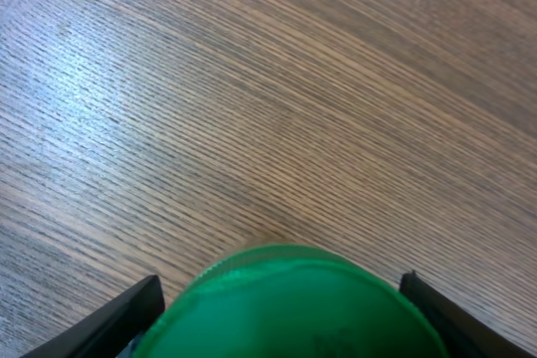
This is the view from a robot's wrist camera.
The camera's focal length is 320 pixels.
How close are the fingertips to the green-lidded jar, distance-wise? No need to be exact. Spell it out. four centimetres
